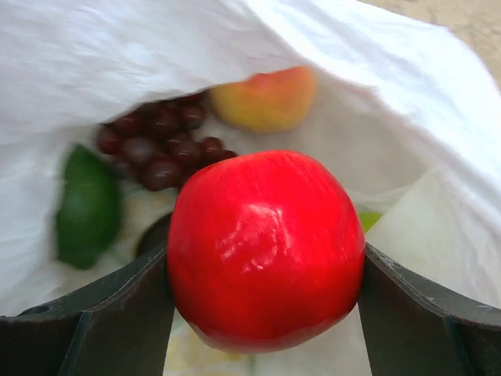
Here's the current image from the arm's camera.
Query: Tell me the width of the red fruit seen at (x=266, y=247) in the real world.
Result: 6.6 cm
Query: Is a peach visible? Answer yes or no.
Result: yes
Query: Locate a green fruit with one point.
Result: (x=88, y=207)
